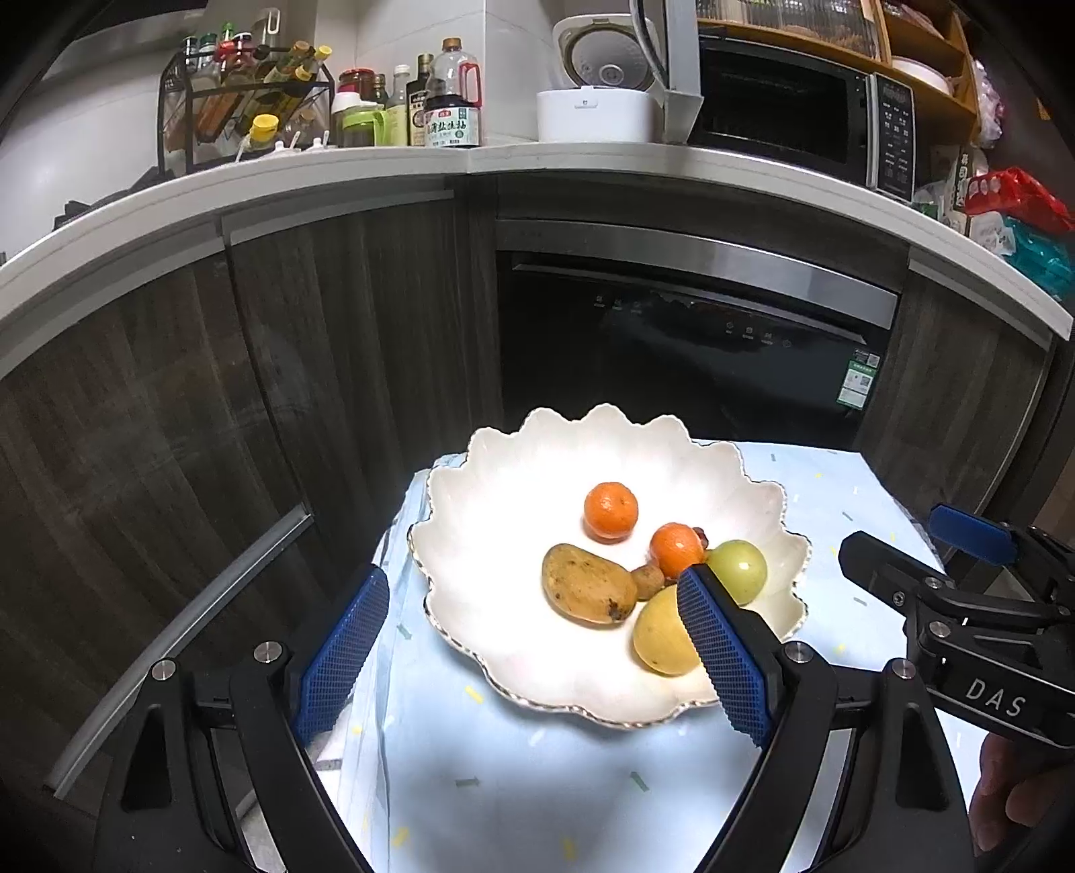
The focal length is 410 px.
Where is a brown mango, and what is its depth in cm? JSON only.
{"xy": [588, 585], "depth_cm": 25.9}
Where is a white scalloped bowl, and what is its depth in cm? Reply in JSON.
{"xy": [471, 538], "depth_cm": 30.8}
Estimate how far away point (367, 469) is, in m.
0.541
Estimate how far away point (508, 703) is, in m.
0.231
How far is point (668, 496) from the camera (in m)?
0.363
